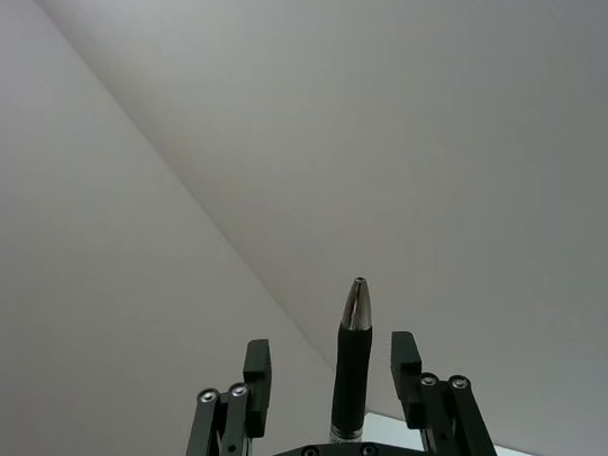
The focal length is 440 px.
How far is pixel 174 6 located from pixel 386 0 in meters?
0.296

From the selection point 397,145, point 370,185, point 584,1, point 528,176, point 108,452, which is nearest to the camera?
point 584,1

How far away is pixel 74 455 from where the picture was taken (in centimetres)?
71.8

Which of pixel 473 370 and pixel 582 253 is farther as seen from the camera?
pixel 473 370

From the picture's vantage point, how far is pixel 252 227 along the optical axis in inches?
29.50

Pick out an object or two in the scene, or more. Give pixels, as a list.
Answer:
- slim pen (351, 359)

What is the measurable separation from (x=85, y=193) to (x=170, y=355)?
33.9cm

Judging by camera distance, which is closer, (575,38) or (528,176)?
(575,38)

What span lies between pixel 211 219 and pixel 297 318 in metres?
0.264

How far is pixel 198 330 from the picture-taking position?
33.53 inches

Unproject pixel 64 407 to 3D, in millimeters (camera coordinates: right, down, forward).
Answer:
(-389, 292, 729)

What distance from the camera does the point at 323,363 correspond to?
0.930 m

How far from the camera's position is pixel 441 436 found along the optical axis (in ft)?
0.439

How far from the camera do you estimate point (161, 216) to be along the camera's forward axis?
887 millimetres

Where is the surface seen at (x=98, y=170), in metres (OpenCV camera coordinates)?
(-0.394, -0.111, 0.858)

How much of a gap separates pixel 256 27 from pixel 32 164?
610mm

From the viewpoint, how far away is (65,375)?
0.741m

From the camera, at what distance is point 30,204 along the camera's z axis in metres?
0.787
